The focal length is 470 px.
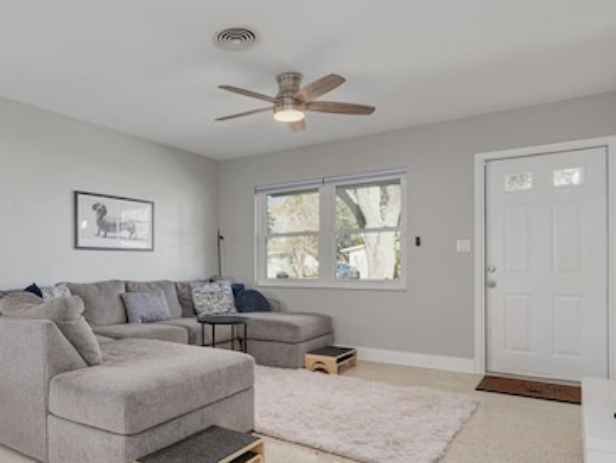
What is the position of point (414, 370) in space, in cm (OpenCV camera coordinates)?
(99, 136, 472)

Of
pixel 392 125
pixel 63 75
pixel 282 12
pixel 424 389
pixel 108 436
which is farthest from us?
pixel 392 125

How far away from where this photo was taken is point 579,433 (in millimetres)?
3135

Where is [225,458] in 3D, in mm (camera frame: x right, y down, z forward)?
(-363, 992, 1968)

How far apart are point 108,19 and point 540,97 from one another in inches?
139

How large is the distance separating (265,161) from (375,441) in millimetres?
4011

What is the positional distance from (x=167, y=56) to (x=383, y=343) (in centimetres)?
353

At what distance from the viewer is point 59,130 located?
4189 millimetres

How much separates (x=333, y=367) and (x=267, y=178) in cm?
261

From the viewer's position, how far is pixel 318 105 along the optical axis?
349 centimetres

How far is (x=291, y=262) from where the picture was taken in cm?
589

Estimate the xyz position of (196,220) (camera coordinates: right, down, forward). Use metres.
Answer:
(-1.44, -0.13, 5.93)

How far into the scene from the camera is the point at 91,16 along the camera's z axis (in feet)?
8.49

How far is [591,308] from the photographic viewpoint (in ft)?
14.5

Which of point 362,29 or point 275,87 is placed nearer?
point 362,29

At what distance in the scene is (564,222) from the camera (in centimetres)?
456

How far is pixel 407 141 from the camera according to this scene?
5.18 metres

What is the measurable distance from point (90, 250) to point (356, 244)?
2.88 m

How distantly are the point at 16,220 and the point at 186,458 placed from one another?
2867 millimetres

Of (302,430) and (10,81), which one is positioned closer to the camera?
(302,430)

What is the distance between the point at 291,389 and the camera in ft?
12.4

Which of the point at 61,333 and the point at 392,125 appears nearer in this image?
the point at 61,333

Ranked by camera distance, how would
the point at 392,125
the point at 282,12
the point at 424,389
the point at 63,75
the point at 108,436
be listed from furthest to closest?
the point at 392,125, the point at 424,389, the point at 63,75, the point at 282,12, the point at 108,436
